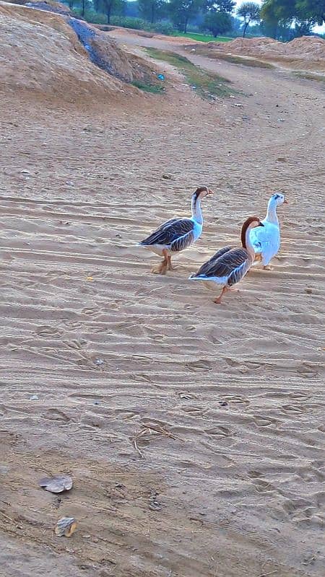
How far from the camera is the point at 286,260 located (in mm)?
7570

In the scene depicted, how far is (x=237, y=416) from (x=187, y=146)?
10.9 meters

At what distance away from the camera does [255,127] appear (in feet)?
60.1

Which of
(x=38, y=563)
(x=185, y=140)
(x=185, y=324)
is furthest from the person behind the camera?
(x=185, y=140)

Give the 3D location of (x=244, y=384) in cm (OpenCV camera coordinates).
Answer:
(68, 79, 499)

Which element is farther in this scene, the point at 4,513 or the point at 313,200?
the point at 313,200

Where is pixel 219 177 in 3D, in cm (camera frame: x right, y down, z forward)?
(109, -214, 1162)

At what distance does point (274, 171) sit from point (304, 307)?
678 cm

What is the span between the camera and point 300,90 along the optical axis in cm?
2855

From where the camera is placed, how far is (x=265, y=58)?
4162 centimetres

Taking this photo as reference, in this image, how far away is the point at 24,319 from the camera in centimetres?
570

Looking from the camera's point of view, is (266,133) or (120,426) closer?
(120,426)

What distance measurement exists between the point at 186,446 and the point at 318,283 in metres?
3.41

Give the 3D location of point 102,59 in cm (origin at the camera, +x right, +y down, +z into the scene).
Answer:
(-216, -830, 2181)

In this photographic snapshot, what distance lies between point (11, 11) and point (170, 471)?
21264 mm

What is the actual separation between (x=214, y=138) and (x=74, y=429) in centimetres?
1286

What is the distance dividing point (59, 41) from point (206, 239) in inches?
584

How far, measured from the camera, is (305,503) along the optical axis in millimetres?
3795

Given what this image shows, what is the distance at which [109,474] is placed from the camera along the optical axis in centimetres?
390

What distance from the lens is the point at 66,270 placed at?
22.3 feet

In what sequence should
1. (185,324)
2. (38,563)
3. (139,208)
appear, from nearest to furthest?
(38,563) → (185,324) → (139,208)

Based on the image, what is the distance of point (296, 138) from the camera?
16719mm

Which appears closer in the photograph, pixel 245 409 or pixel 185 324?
pixel 245 409
